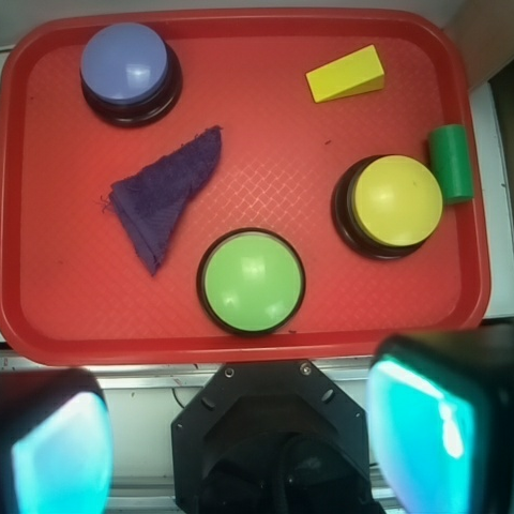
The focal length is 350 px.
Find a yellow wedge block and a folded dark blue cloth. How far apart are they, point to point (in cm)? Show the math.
Yellow wedge block: pixel (345, 76), depth ≈ 31.8 cm
Folded dark blue cloth: pixel (160, 198), depth ≈ 31.3 cm
Gap in the image plane ≈ 20.3 cm
Depth gap = 31.8 − 31.3 = 0.5 cm
Straight-line distance = √(gap in the image plane² + depth gap²) = √(20.3² + 0.5²) = 20.3 cm
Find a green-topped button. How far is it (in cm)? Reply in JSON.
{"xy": [252, 280], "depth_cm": 27.7}
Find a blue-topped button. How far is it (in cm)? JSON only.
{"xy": [127, 65], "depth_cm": 29.8}
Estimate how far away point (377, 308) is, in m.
0.313
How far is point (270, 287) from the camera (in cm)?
27.7
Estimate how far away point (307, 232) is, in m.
0.318
